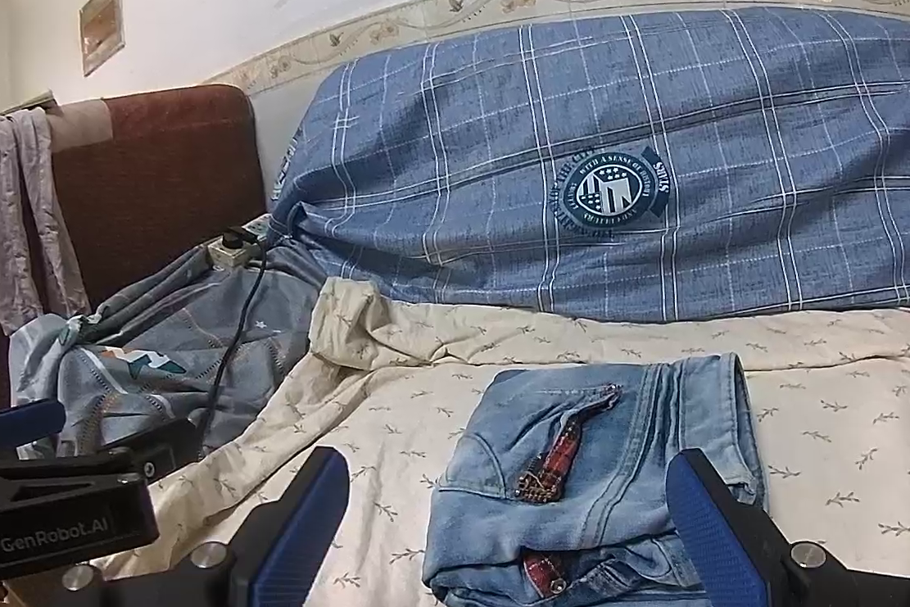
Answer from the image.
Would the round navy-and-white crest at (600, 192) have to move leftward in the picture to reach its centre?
yes
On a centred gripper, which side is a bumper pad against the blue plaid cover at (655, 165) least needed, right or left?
left
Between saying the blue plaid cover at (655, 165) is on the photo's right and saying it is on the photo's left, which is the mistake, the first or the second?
the second
